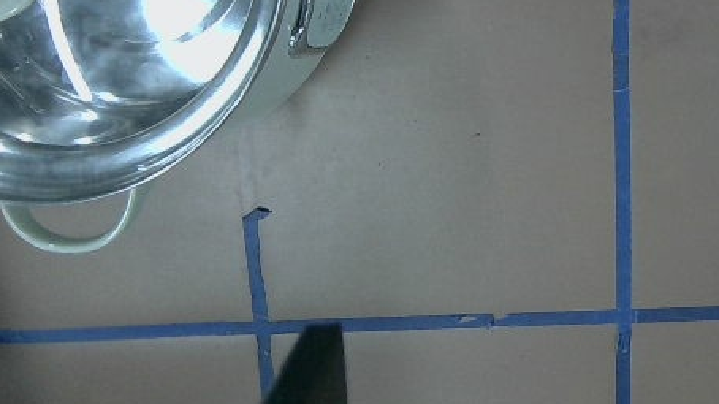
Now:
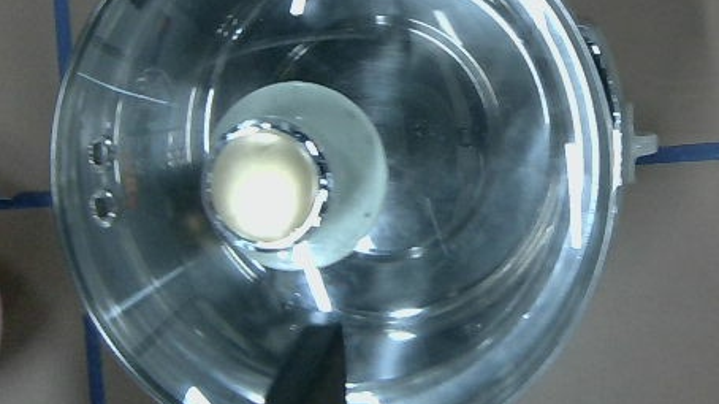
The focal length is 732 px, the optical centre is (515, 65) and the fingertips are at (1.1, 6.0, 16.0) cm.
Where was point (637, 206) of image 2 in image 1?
[393, 15]
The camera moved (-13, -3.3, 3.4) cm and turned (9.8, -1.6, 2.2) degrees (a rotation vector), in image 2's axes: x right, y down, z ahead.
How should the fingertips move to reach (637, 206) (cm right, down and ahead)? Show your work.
Same point in image 1: (393, 15)
Lens distortion: small
With the camera's turn undone = (393, 15) rotated by (-9.8, 1.6, -2.2) degrees = (414, 145)
Shift in x = 414 - 637 = -223 px
Pixels from centre = 414 - 515 = -101 px
Depth = (focal length · move right - pixels from centre · move ahead) / shift = (732 · (-13) - (-101) · 3.4) / (-223) = (-9516 - (-343.4)) / (-223) = -9172.6 / (-223) = 41.1 cm
Right of the camera = (x - centre x) · depth / focal length = (637 - 515) · 41.1 / 732 = 6.8 cm
Down from the camera = (y - centre y) · depth / focal length = (206 - 65) · 41.1 / 732 = 7.9 cm
Offset = (right, down, depth) - fingertips = (6.8, 7.9, 41.1) - (1.1, 6.0, 16.0) = (5.7, 1.9, 25.1) cm
Is that point where the fingertips would close? no
